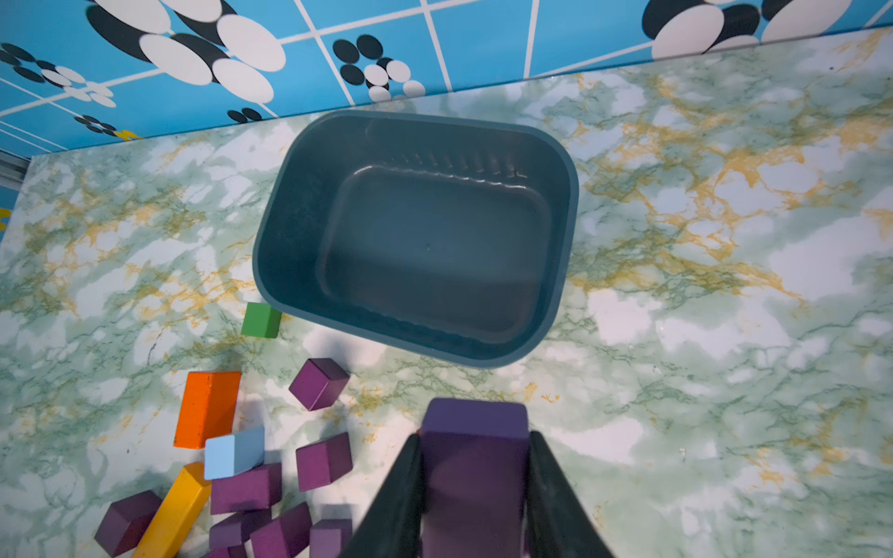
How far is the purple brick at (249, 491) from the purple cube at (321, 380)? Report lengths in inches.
Looks like 4.3 inches.
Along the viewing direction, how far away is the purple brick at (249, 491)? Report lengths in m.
It's about 0.260 meters away.
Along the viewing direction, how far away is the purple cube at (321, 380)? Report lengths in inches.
It's 10.0 inches away.
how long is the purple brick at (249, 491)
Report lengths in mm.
I'd guess 58 millimeters.
